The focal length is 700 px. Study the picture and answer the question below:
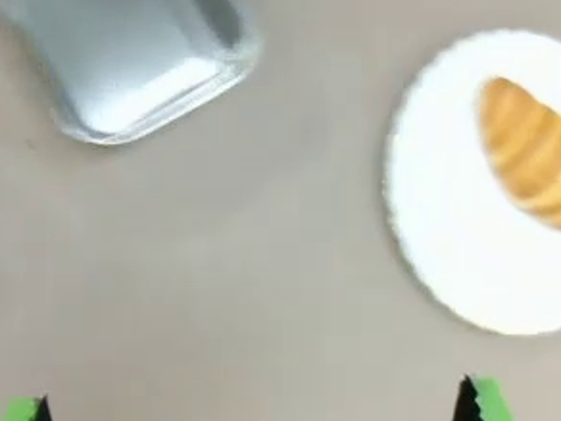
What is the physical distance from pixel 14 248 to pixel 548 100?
40.2 cm

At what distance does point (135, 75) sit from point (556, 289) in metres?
0.340

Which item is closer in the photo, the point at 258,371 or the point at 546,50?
the point at 258,371

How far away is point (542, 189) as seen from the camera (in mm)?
470

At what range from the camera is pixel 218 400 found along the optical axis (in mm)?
450

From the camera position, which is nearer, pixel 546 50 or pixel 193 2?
pixel 193 2

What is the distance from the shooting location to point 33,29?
43.7cm

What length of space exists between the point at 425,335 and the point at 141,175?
226 millimetres

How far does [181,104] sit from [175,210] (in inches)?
2.85

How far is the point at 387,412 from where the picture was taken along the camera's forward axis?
1.555 feet

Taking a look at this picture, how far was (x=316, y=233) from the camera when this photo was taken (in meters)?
0.470

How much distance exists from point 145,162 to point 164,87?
0.170ft

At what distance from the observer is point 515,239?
0.494m

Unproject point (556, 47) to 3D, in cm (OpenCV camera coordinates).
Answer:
(21.6, -12.6, 50.6)

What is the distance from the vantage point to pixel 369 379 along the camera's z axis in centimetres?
47.3

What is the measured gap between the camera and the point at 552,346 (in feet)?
1.658

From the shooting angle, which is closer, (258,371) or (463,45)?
(258,371)

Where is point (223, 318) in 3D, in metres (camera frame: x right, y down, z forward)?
(-0.037, 0.071, 0.454)

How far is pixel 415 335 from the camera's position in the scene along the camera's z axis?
1.579ft

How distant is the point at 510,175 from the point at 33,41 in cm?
33.3

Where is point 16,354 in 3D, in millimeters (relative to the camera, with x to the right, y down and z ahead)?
(-170, 94, 423)
